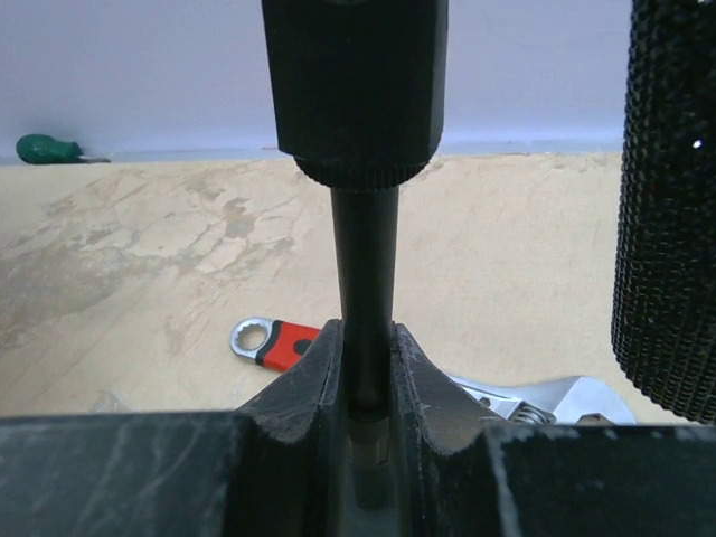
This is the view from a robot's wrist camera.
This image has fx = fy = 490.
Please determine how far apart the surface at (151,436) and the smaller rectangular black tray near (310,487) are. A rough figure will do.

smaller rectangular black tray not visible

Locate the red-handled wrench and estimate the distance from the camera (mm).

(275,341), 321 millimetres

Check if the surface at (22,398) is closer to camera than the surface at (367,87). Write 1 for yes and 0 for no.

0

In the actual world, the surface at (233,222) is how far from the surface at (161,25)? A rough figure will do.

171 millimetres

